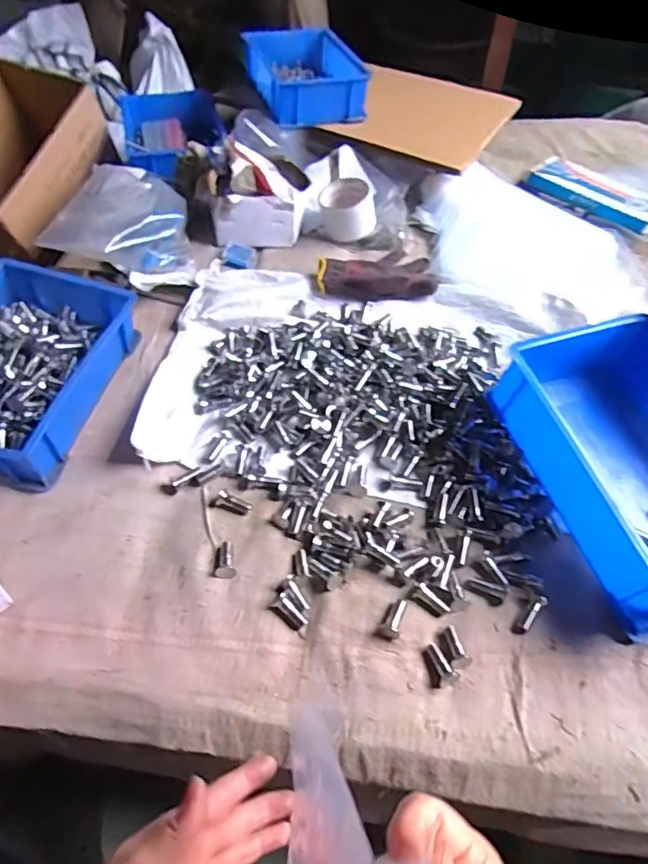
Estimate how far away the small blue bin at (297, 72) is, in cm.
102.7
